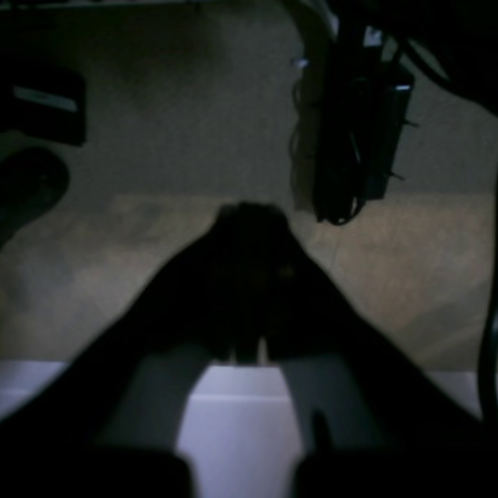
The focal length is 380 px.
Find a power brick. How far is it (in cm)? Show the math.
Location: (360, 132)
Edge pixels: (319, 118), (411, 123)
Span in the image = √((411 - 319)² + (123 - 118)²) = 92 px
True span ≈ 13.7 cm
Depth = focal length × true span / span in the image = 380 × 13.7 / 92 = 56.6 cm
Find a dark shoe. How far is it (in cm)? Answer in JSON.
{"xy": [13, 187], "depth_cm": 67.8}
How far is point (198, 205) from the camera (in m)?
0.762
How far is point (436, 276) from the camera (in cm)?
88.3
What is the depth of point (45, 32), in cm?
56.7
